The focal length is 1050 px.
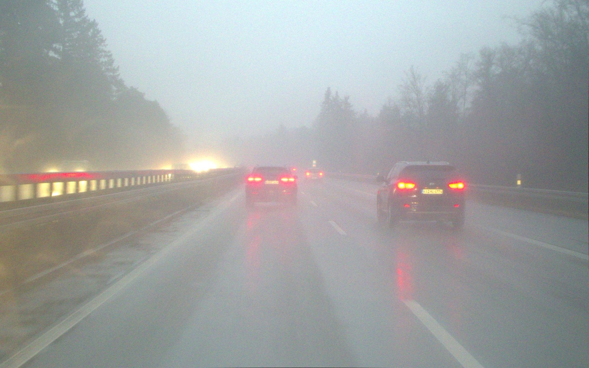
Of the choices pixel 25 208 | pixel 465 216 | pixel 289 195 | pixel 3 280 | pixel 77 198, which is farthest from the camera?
pixel 289 195

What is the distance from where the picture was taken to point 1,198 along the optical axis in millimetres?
15853

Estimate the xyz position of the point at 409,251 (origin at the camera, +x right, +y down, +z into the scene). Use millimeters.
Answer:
(2733, 1639, 24435)

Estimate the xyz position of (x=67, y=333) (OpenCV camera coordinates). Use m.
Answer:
(-2.04, 1.38, 9.54)

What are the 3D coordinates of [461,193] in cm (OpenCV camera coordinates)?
(392, 32, 2440)

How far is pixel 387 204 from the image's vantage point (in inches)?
965

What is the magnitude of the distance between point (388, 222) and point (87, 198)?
275 inches

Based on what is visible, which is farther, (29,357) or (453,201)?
(453,201)

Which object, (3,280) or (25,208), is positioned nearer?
(3,280)

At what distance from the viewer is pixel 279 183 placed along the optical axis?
120 ft

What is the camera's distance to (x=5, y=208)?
16024 millimetres

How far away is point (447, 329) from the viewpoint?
32.3 feet

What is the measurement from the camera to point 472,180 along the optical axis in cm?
2434

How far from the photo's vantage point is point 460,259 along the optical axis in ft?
79.6

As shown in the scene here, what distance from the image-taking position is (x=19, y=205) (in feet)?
55.8

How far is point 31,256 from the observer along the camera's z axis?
570 inches

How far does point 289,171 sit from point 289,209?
4.37ft

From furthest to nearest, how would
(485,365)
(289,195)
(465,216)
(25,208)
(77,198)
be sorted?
(289,195)
(465,216)
(77,198)
(25,208)
(485,365)

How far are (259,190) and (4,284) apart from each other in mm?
24881

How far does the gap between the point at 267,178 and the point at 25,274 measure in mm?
24576

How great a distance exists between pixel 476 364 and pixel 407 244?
16158 millimetres

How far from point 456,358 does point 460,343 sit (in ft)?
2.77

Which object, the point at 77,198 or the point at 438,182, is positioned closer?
the point at 77,198
